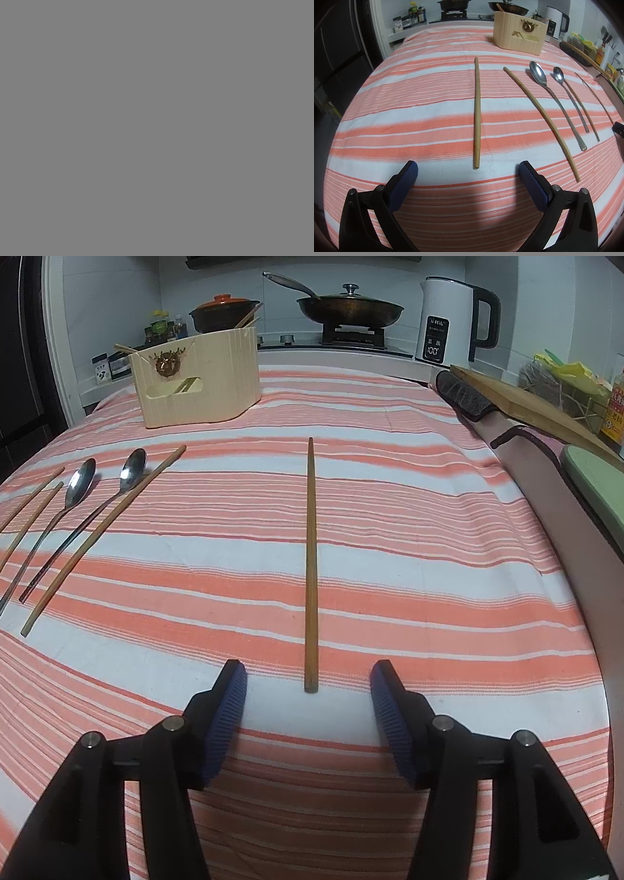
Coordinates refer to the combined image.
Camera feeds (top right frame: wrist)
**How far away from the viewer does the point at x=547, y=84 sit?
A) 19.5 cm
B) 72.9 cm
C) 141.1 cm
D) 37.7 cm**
A

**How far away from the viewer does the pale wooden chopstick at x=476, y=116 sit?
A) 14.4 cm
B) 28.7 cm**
A

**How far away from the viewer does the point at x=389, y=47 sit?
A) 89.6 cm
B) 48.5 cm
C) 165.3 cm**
B

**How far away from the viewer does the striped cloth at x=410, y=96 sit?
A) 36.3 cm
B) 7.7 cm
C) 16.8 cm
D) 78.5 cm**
C

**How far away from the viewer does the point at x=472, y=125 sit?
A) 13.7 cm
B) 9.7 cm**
A

